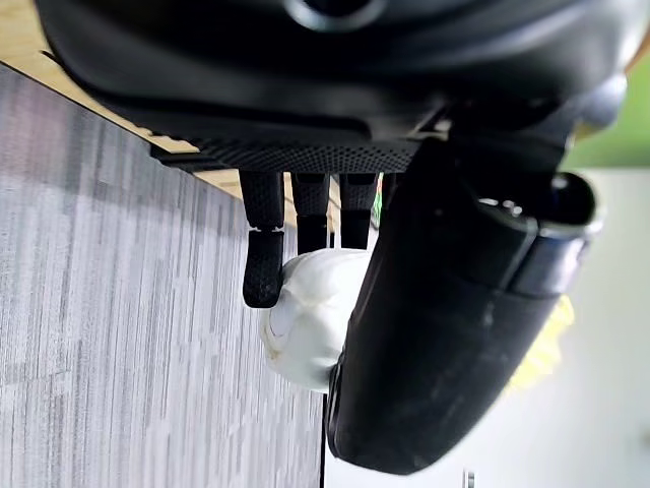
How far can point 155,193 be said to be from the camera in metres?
0.981

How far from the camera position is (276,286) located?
140 millimetres

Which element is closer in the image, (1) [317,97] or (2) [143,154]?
(1) [317,97]

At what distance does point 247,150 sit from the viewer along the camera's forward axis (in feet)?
0.234

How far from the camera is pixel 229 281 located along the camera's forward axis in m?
1.369

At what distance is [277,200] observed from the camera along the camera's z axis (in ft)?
0.455

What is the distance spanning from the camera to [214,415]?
1283mm

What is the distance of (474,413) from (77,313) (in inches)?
38.58

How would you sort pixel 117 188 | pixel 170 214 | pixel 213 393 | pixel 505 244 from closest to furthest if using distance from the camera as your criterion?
1. pixel 505 244
2. pixel 117 188
3. pixel 170 214
4. pixel 213 393

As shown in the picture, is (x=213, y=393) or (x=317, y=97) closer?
(x=317, y=97)

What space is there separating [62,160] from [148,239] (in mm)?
299

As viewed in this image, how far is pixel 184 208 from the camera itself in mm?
1100

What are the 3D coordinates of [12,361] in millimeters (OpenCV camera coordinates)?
(-684, 221, 630)

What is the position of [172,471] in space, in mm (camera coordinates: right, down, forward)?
(-582, 742, 1060)

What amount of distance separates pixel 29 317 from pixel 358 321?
91.2 cm

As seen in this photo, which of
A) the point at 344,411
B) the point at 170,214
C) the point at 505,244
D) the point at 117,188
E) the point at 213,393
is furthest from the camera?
the point at 213,393

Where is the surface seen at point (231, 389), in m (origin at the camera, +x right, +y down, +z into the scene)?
(-0.498, 0.609, 1.400)

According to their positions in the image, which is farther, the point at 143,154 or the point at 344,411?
the point at 143,154

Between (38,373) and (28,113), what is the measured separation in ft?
1.866

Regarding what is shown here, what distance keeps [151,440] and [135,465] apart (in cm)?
7.3

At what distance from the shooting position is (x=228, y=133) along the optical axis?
6.0 centimetres

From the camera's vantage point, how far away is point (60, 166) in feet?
2.360

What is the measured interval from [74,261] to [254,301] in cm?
86.4
